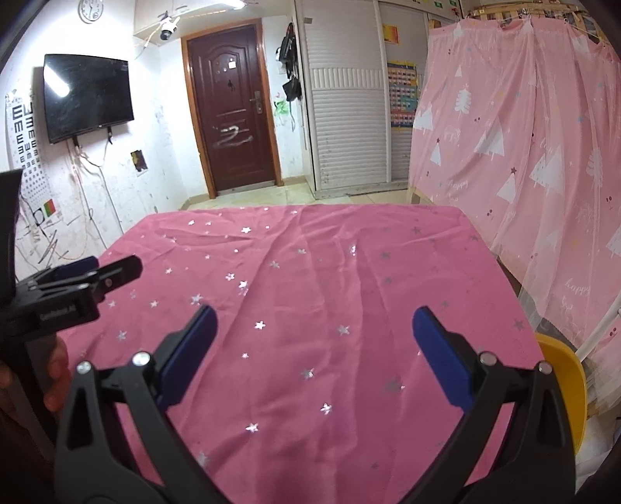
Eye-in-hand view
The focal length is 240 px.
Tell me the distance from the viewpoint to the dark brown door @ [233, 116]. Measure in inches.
89.3 inches or so.
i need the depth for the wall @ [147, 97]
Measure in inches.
About 60.4 inches from the camera.
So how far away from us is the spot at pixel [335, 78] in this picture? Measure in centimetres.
166.9 centimetres.
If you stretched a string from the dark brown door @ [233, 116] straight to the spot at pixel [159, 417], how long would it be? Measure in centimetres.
The distance is about 280.3 centimetres.
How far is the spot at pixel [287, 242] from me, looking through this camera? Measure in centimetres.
Close to 27.3 centimetres.
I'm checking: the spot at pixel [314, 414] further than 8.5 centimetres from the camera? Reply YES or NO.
YES
